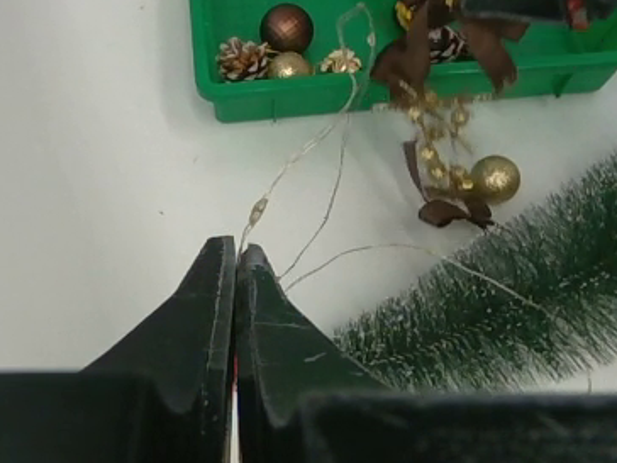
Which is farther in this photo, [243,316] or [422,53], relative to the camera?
[422,53]

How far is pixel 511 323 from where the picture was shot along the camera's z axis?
460mm

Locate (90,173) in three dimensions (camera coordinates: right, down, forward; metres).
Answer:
(-0.182, -0.048, 0.535)

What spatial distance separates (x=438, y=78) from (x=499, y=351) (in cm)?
21.6

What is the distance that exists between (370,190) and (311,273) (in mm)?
89

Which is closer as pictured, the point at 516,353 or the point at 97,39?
the point at 516,353

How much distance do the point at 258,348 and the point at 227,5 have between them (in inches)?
23.17

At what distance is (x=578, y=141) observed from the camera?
23.06 inches

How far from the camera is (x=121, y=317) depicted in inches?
19.12

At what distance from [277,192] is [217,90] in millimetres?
96

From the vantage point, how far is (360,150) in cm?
56.5

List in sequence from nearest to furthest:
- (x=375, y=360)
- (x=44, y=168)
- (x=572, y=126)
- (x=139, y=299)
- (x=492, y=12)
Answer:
1. (x=492, y=12)
2. (x=375, y=360)
3. (x=139, y=299)
4. (x=44, y=168)
5. (x=572, y=126)

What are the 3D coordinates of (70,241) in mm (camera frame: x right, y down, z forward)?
(-188, 8, 508)

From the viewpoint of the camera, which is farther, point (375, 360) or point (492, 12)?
point (375, 360)

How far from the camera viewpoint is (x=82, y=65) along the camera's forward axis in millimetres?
582

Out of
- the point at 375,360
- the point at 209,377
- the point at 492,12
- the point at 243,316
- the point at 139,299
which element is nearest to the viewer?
the point at 209,377

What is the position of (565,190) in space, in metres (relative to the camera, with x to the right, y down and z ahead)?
(0.206, -0.034, 0.562)

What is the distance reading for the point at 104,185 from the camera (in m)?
0.53

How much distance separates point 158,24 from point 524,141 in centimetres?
34.8

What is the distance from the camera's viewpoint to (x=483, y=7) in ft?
1.39

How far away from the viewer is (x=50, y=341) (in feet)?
1.55

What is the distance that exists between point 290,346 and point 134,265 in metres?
0.44

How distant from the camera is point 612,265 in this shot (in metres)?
0.48
